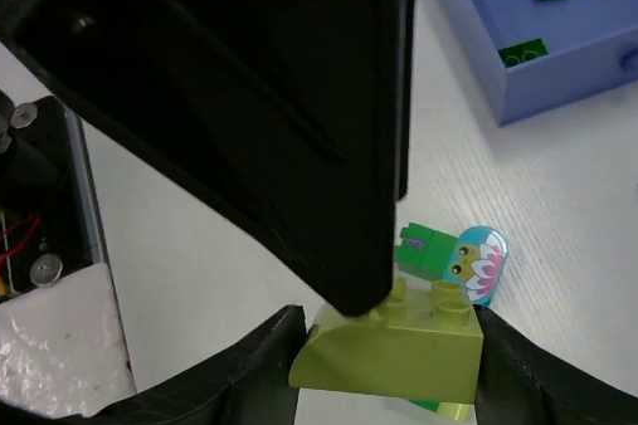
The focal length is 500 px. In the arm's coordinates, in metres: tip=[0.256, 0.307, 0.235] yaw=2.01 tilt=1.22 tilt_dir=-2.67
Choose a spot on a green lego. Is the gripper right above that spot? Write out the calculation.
Green lego: pixel (415, 348)
Where the gripper would land: (384, 316)
Error right in the picture ≈ 0.010 m
Error up in the picture ≈ -0.014 m
Picture right, in the arm's axes = (cos(yaw), sin(yaw)) = (cos(2.01), sin(2.01)) = (-0.425, 0.905)
Picture up, in the arm's axes = (-sin(yaw), cos(yaw)) = (-0.905, -0.425)
Move = error right × picture right + error up × picture up = 0.010 × (-0.425, 0.905) + (-0.014) × (-0.905, -0.425) = (0.008, 0.015) m
New position = tip + move = (0.256, 0.307) + (0.008, 0.015) = (0.264, 0.322) m
Length of the move = √(0.008² + 0.015²) = 0.017 m
Lined up (within 0.02 m)? 0.017 < 0.02, so yes
